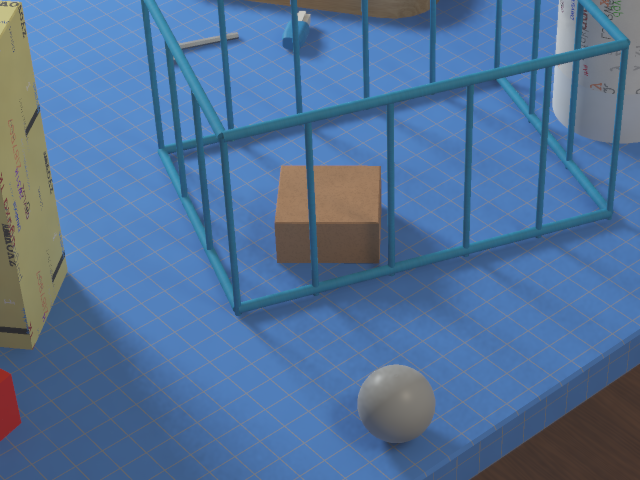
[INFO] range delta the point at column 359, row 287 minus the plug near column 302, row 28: -212 mm
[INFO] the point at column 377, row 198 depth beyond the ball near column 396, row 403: 146 mm
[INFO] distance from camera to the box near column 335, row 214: 1016 mm
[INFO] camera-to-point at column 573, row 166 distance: 1089 mm
